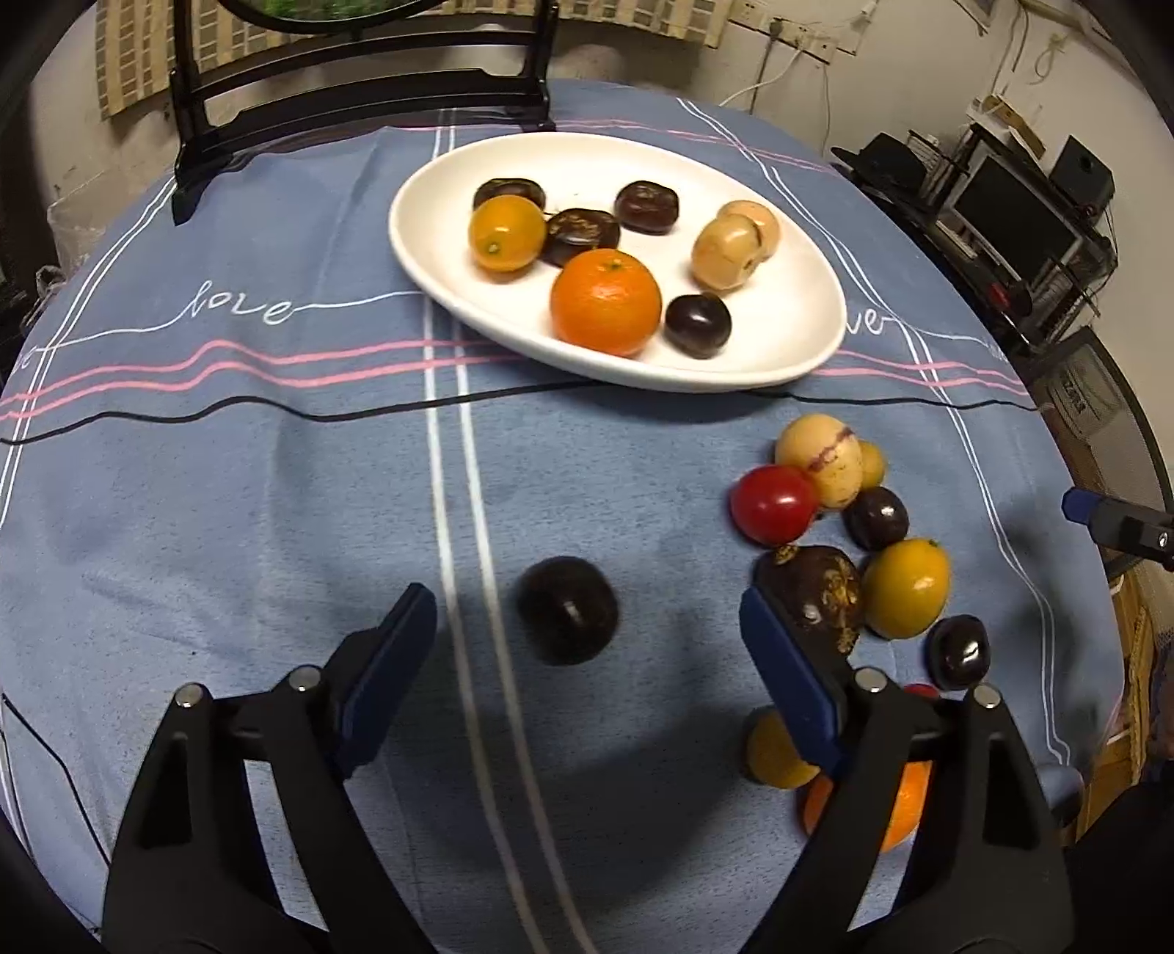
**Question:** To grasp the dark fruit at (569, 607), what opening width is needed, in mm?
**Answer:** 28

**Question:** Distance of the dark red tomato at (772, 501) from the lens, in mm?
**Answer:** 149

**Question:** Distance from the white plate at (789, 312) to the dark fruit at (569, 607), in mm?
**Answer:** 208

